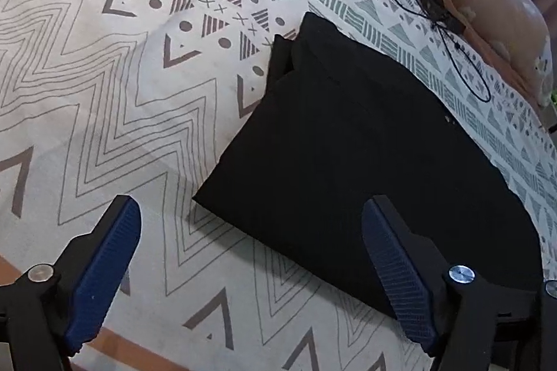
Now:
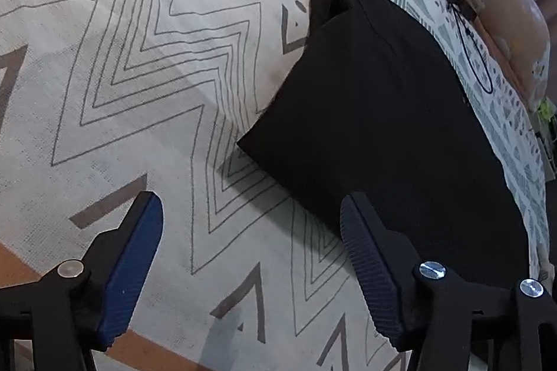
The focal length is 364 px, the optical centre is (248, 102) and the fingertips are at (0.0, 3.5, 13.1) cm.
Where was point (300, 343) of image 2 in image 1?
[267, 350]
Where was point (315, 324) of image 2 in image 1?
[280, 336]
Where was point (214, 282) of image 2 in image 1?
[184, 302]
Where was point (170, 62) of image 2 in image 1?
[137, 144]
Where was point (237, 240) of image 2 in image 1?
[203, 270]
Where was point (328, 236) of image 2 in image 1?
[288, 264]
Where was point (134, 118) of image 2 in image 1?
[115, 188]
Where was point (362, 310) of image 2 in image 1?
[333, 323]
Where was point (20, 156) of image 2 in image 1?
[36, 221]
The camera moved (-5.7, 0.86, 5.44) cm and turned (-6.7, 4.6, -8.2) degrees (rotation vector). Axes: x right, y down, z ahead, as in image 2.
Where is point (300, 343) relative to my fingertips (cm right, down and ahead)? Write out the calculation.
In image 1: (267, 350)
Lens distortion: too large to triangulate
Depth by eye ≈ 17.1 cm
Right of the camera ≈ 2.9 cm
Down from the camera ≈ 13.6 cm
Offset = (right, down, depth) − fingertips = (2.9, 13.6, 17.1) − (0.0, 3.5, 13.1) = (2.9, 10.1, 4.0) cm
Between the fingers? no
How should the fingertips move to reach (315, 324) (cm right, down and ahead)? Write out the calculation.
In image 1: (280, 336)
Lens distortion: too large to triangulate
Depth by eye ≈ 18.2 cm
Right of the camera ≈ 3.9 cm
Down from the camera ≈ 13.1 cm
Offset = (right, down, depth) − fingertips = (3.9, 13.1, 18.2) − (0.0, 3.5, 13.1) = (3.9, 9.6, 5.1) cm
Between the fingers? no
